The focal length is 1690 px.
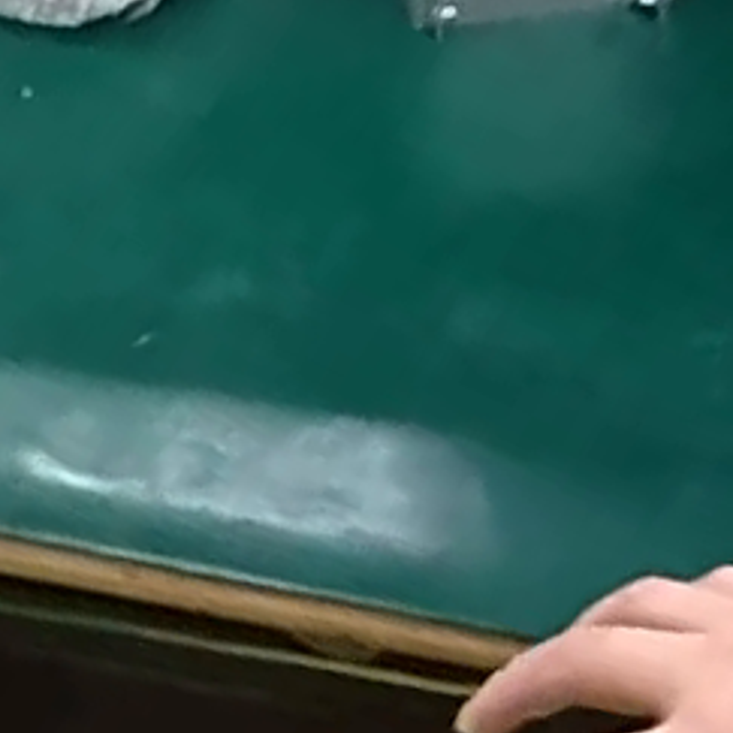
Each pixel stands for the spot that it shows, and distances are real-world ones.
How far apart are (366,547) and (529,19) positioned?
274 mm

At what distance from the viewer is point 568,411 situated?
1.998ft

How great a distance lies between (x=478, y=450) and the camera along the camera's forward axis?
60.8cm

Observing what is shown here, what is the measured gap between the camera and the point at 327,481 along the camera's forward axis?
62.4 cm

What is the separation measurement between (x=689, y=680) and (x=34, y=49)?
49.7 centimetres

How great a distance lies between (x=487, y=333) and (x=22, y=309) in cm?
18.0

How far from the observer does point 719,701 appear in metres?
0.40

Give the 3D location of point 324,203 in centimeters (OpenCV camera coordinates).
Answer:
(-1.7, -6.6, 68.6)

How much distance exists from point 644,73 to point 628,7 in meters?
0.03

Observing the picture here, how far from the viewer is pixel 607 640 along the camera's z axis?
432mm

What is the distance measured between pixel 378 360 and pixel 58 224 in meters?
0.16

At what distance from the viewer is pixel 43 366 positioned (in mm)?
645

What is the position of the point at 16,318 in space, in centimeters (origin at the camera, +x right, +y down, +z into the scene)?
(-13.2, -1.9, 66.4)

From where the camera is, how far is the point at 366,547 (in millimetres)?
631

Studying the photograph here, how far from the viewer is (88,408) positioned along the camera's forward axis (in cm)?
63.5

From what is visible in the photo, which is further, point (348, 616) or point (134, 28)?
point (134, 28)

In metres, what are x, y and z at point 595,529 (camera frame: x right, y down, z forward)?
(0.082, 0.058, 0.605)

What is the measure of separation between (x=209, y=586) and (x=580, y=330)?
171mm

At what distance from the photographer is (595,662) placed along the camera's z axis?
1.408 feet
